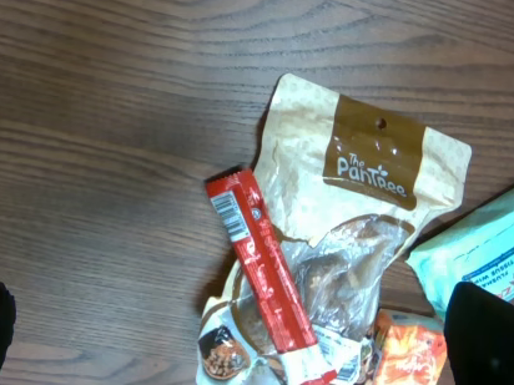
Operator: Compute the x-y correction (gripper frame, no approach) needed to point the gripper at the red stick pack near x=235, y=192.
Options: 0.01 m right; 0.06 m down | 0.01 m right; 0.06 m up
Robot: 0.01 m right; 0.06 m down
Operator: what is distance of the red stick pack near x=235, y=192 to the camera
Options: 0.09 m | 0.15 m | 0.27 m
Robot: 0.27 m
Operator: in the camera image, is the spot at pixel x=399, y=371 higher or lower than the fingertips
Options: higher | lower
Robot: lower
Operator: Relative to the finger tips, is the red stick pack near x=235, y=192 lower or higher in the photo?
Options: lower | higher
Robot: higher
